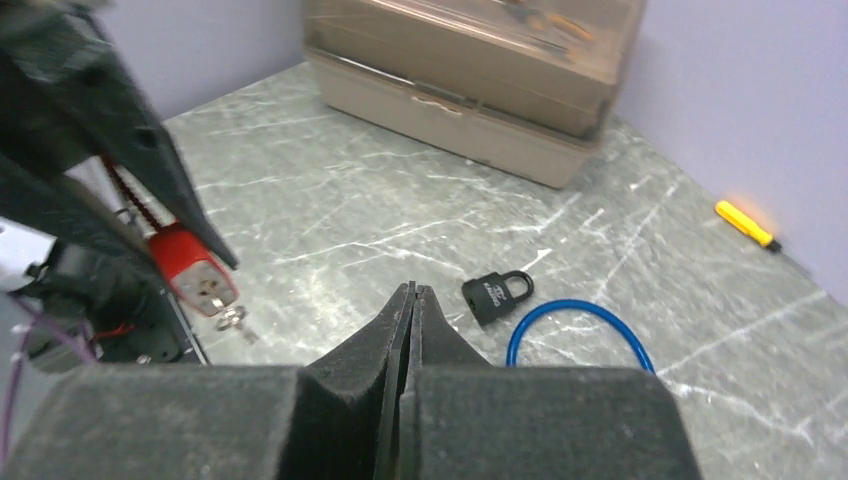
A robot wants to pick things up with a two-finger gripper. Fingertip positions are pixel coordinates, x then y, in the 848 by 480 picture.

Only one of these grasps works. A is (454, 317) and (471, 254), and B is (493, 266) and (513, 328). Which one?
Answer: B

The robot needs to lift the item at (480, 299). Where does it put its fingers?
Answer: [[487, 330], [508, 268]]

